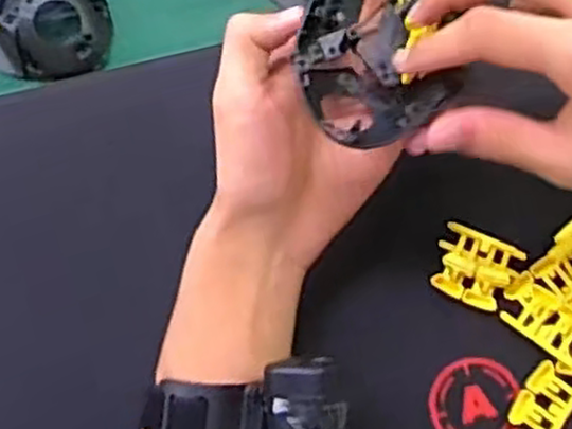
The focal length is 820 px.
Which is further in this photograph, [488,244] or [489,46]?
[488,244]

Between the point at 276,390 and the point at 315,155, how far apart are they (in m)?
0.109

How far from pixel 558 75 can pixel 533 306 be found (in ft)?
0.495

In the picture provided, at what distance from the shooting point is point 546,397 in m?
0.414

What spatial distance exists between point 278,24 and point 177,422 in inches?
7.14

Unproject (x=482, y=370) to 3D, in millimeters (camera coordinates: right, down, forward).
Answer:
(103, 82, 427)

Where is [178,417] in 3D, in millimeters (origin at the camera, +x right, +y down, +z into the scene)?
(-47, 89, 376)

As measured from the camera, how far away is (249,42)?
355 millimetres

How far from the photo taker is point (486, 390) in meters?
0.424

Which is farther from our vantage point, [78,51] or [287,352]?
[78,51]

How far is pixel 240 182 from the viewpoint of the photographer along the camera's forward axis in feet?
1.218

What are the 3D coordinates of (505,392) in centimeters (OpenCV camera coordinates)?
(11.4, 9.3, 42.3)

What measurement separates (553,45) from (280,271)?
16.4cm

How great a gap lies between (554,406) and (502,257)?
0.261ft

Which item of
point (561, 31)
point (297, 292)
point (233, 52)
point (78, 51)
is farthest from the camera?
point (78, 51)

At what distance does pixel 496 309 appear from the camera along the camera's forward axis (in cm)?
42.4

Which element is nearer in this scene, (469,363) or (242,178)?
(242,178)

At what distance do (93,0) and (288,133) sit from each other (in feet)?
0.671

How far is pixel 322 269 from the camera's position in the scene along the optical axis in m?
0.469

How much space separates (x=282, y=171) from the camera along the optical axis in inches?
14.59

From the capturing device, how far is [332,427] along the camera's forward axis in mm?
361

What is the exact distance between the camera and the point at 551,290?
417 millimetres

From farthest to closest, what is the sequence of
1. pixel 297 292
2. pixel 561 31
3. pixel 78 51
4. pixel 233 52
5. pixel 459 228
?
pixel 78 51 → pixel 459 228 → pixel 297 292 → pixel 233 52 → pixel 561 31
